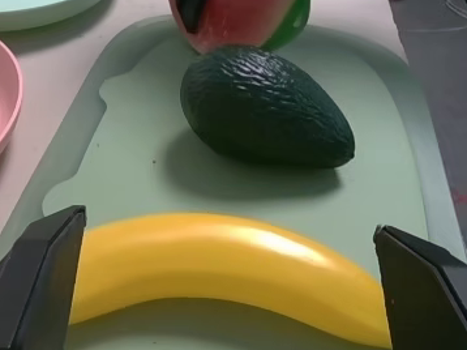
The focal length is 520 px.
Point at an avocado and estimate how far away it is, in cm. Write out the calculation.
Location: (253, 106)
Opposite edges: (264, 163), (272, 54)
Size in pixels = sqrt((272 - 264)^2 + (163 - 54)^2) = 109 px
Real size ≈ 5.4 cm
Depth = focal length * real size / size in pixels = 520 * 5.4 / 109 = 25.8 cm
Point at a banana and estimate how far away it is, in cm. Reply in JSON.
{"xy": [163, 256], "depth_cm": 18.8}
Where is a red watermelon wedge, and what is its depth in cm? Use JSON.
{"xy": [258, 3], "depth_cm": 32.5}
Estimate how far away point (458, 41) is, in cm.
200.2
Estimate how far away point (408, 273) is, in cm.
10.6
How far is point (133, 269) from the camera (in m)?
0.187
